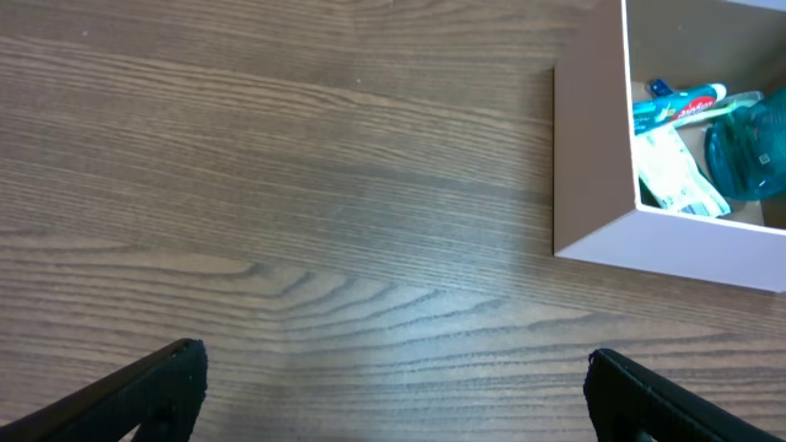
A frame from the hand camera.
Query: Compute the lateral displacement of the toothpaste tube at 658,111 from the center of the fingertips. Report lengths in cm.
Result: Approximately 20.2 centimetres to the right.
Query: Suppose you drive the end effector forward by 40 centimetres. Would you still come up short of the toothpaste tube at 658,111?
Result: No
